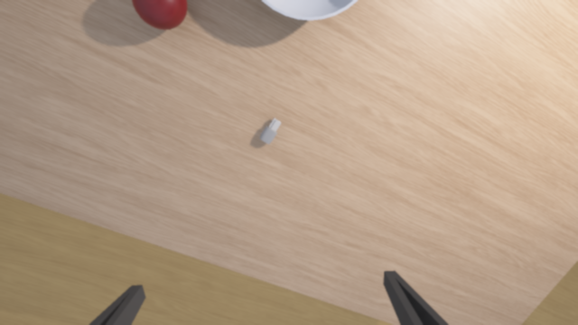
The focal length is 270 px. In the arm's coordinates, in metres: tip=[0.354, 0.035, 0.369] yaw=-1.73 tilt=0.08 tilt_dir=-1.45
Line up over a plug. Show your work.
Plug: at (270, 131)
Going straight down, the gripper lands at: (262, 124)
Gap right in the image ≈ 0.010 m
Gap up in the image ≈ -0.007 m
Image right, in the arm's axes = (cos(yaw), sin(yaw)) = (cos(-1.73), sin(-1.73)) = (-0.159, -0.987)
Image up, in the arm's axes = (-sin(yaw), cos(yaw)) = (0.987, -0.159)
Move = gap right · image right + gap up · image up = 0.010 · (-0.159, -0.987) + (-0.007) · (0.987, -0.159) = (-0.008, -0.009) m
Goal = tip + move = (0.354, 0.035) + (-0.008, -0.009) = (0.346, 0.026) m
Distance to move = √((-0.008)² + (-0.009)²) = 0.012 m
Lined up before moving (within 0.02 m)? 0.012 < 0.02, so yes
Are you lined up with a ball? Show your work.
Ball: at (162, 13)
Going straight down, the gripper lands at: (262, 124)
Gap right in the image ≈ -0.096 m
Gap up in the image ≈ 0.135 m
Image right, in the arm's axes = (cos(yaw), sin(yaw)) = (cos(-1.73), sin(-1.73)) = (-0.159, -0.987)
Image up, in the arm's axes = (-sin(yaw), cos(yaw)) = (0.987, -0.159)
Move = gap right · image right + gap up · image up = -0.096 · (-0.159, -0.987) + 0.135 · (0.987, -0.159) = (0.149, 0.073) m
Goal = tip + move = (0.354, 0.035) + (0.149, 0.073) = (0.503, 0.108) m
Distance to move = √(0.149² + 0.073²) = 0.166 m
Lined up (within 0.02 m)? 0.166 ≥ 0.02, so no
